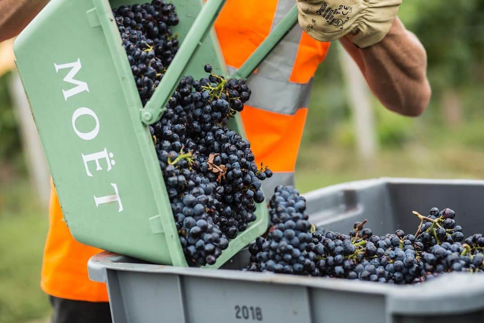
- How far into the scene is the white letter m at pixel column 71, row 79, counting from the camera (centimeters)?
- Its depth is about 113.3cm.
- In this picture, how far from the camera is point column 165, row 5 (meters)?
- About 1.303m.
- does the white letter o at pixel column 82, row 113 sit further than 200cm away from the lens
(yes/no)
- no
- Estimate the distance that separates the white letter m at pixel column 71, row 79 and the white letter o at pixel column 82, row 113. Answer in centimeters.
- Looks like 4.8cm.
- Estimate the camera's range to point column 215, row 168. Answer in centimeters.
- It's 116.5cm away.
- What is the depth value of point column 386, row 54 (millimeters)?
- That's 1472mm.
